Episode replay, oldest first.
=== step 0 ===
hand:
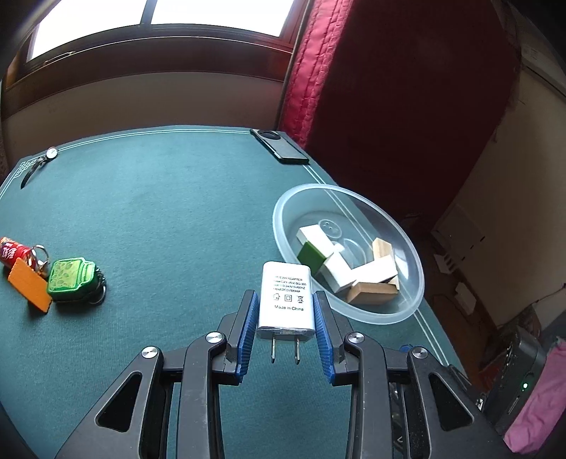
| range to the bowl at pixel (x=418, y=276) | 26.1 cm |
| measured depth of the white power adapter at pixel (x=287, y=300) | 11.0 cm |
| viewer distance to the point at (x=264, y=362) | 16.4 cm |
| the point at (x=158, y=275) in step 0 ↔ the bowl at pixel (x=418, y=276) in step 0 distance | 31.9 cm |
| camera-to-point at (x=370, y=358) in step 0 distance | 6.4 cm |
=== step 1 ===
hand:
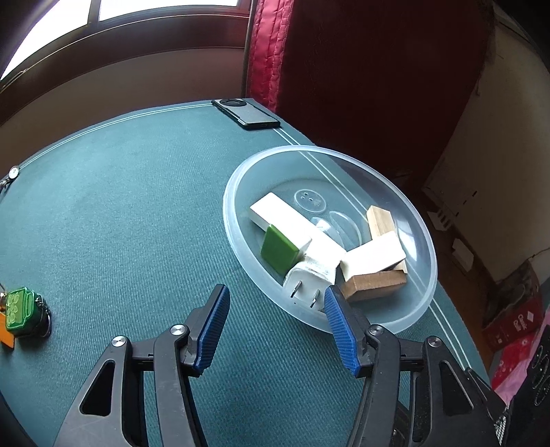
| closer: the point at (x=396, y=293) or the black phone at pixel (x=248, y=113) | the point at (x=396, y=293) |
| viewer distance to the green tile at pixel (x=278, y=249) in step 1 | 15.3 cm |
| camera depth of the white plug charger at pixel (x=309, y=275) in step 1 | 12.5 cm |
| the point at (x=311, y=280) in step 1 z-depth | 12.5 cm |
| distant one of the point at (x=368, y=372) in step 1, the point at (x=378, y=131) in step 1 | the point at (x=378, y=131) in step 1 |
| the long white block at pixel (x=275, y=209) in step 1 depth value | 16.8 cm |
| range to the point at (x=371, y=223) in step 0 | 35.7 cm |
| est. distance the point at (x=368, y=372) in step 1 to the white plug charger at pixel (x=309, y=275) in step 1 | 7.0 cm |
